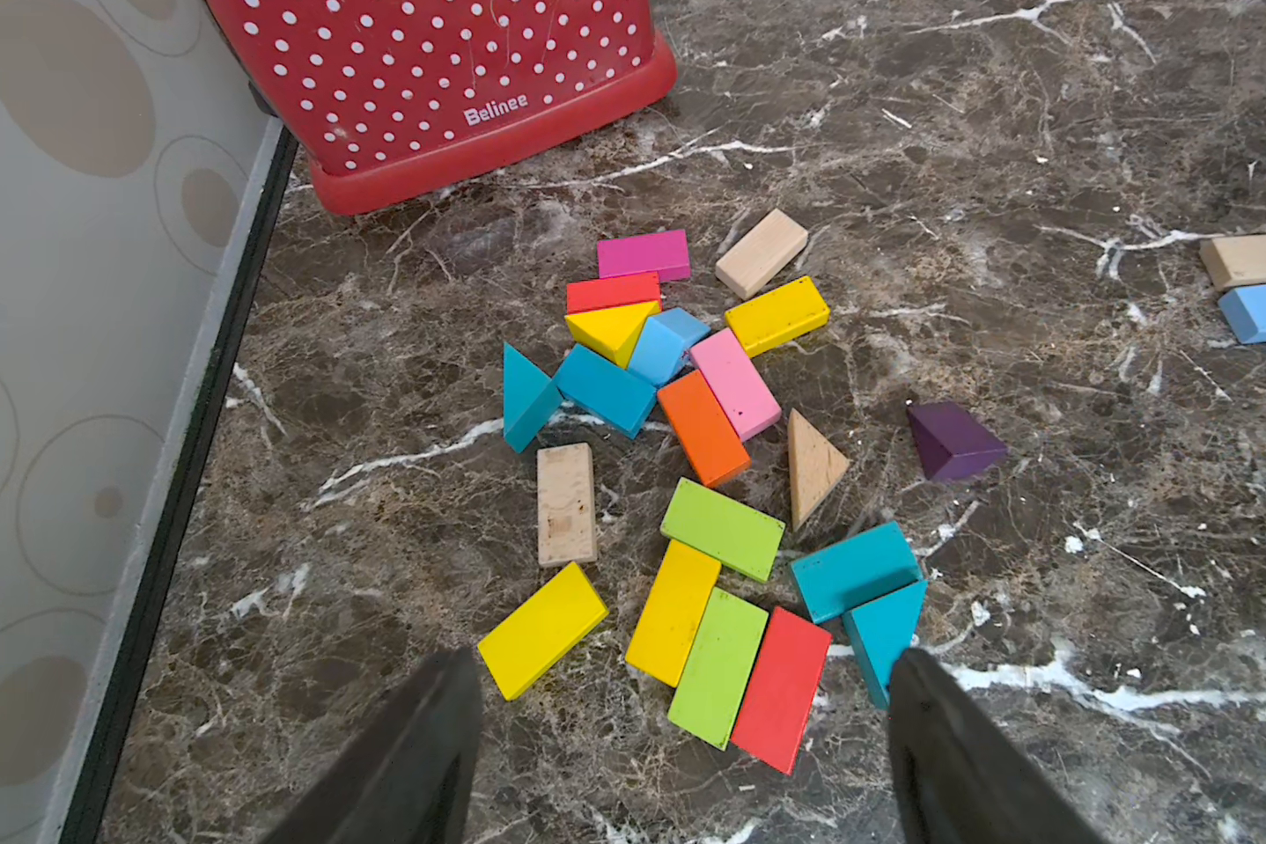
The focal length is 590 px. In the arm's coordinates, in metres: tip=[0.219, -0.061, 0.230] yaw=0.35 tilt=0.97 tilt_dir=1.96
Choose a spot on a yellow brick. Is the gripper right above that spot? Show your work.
Yellow brick: at (563, 612)
Where the gripper would land: (702, 685)
Offset right in the image ≈ -0.071 m
Offset up in the image ≈ 0.031 m
Image right, in the arm's axes = (cos(yaw), sin(yaw)) = (cos(0.35), sin(0.35)) = (0.939, 0.343)
Image up, in the arm's axes = (-sin(yaw), cos(yaw)) = (-0.343, 0.939)
Move = offset right * image right + offset up * image up = -0.071 * (0.939, 0.343) + 0.031 * (-0.343, 0.939) = (-0.077, 0.005) m
Goal = tip + move = (0.219, -0.061) + (-0.077, 0.005) = (0.142, -0.056) m
Length of the move = sqrt((-0.077)^2 + 0.005^2) = 0.077 m
Lined up (within 0.02 m)? 0.077 >= 0.02, so no
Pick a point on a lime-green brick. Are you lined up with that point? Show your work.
Lime-green brick: at (732, 623)
Where the gripper would land: (702, 685)
Offset right in the image ≈ 0.016 m
Offset up in the image ≈ 0.025 m
Image right, in the arm's axes = (cos(yaw), sin(yaw)) = (cos(0.35), sin(0.35)) = (0.939, 0.343)
Image up, in the arm's axes = (-sin(yaw), cos(yaw)) = (-0.343, 0.939)
Move = offset right * image right + offset up * image up = 0.016 * (0.939, 0.343) + 0.025 * (-0.343, 0.939) = (0.006, 0.029) m
Goal = tip + move = (0.219, -0.061) + (0.006, 0.029) = (0.225, -0.032) m
Length of the move = sqrt(0.006^2 + 0.029^2) = 0.030 m
Lined up (within 0.02 m)? 0.030 >= 0.02, so no
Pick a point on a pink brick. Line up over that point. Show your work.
Pink brick: at (721, 359)
Where the gripper would land: (702, 685)
Offset right in the image ≈ 0.015 m
Offset up in the image ≈ 0.162 m
Image right, in the arm's axes = (cos(yaw), sin(yaw)) = (cos(0.35), sin(0.35)) = (0.939, 0.343)
Image up, in the arm's axes = (-sin(yaw), cos(yaw)) = (-0.343, 0.939)
Move = offset right * image right + offset up * image up = 0.015 * (0.939, 0.343) + 0.162 * (-0.343, 0.939) = (-0.041, 0.157) m
Goal = tip + move = (0.219, -0.061) + (-0.041, 0.157) = (0.178, 0.096) m
Length of the move = sqrt((-0.041)^2 + 0.157^2) = 0.162 m
Already lined up (within 0.02 m)? 0.162 >= 0.02, so no
